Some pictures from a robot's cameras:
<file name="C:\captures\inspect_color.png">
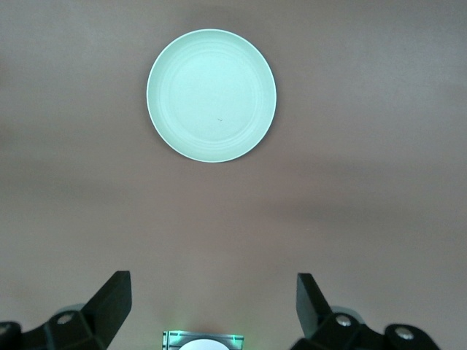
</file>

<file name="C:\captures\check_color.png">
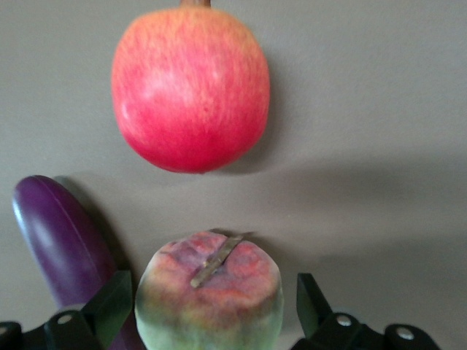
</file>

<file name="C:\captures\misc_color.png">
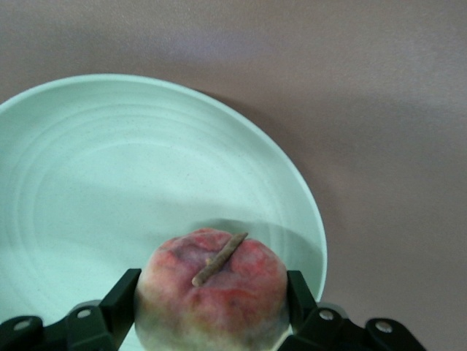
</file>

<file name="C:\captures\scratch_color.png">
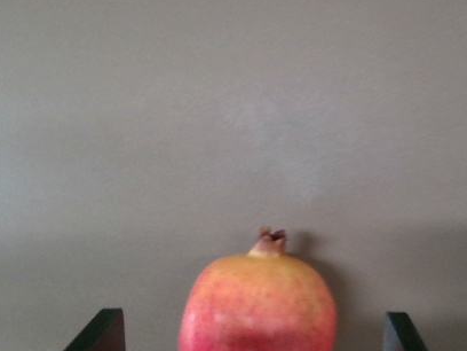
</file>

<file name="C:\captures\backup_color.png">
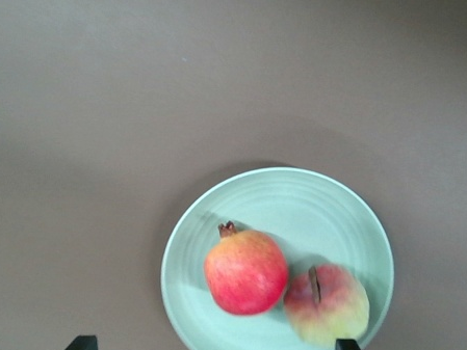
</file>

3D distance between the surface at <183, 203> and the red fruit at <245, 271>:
10.2 cm
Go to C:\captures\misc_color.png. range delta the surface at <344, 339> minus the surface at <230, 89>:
-5.6 cm
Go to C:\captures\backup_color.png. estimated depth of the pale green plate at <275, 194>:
38.6 cm
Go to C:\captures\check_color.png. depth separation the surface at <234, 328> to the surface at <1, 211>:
9.7 cm
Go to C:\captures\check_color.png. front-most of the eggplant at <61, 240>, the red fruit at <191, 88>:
The red fruit
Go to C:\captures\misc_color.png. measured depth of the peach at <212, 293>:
11.6 cm
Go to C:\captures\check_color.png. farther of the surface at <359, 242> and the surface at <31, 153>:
The surface at <31, 153>
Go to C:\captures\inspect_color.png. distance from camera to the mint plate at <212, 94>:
51.0 cm
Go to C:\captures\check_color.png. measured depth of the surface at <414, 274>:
16.5 cm
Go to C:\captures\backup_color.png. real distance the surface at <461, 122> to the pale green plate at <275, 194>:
19.1 cm
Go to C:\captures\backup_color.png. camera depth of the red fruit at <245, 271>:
33.5 cm
